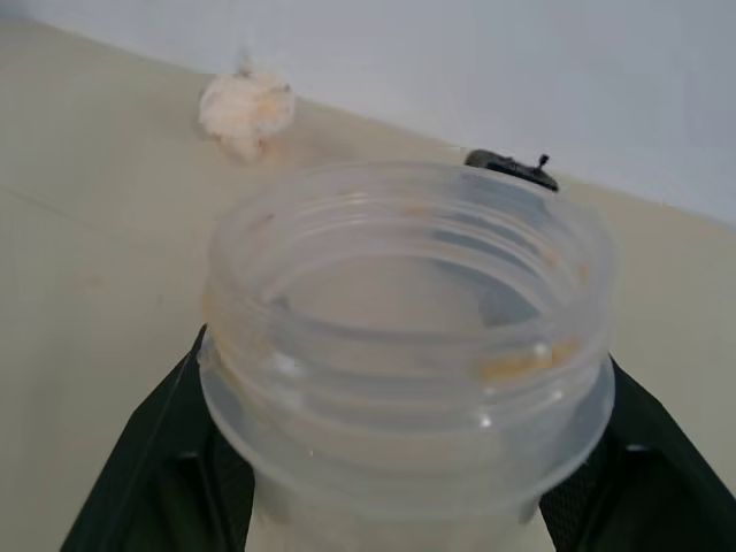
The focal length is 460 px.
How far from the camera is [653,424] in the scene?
65mm

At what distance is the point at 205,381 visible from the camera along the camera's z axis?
0.071 m

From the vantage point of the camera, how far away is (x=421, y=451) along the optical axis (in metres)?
0.066

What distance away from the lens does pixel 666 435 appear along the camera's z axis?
0.210 ft

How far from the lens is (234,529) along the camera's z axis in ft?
0.224

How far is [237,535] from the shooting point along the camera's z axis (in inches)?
2.74

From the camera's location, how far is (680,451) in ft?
0.205

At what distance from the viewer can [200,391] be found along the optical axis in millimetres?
67

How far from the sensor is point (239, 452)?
0.066 meters
